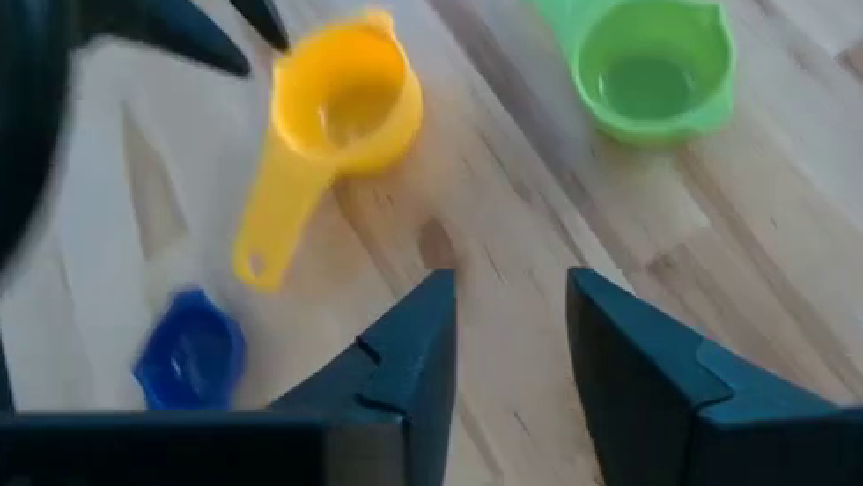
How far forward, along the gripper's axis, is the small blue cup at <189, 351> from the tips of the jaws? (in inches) The small blue cup at <189, 351>: 5.7 inches.
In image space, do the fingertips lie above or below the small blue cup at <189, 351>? The fingertips appear above the small blue cup at <189, 351> in the photo.
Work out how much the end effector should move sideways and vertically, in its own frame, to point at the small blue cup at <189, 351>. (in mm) It's 149 millimeters to the left and 119 millimeters down.
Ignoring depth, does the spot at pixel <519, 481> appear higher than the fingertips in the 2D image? No.
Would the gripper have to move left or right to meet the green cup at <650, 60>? My answer: right.
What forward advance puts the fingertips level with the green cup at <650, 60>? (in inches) About 7.2 inches.
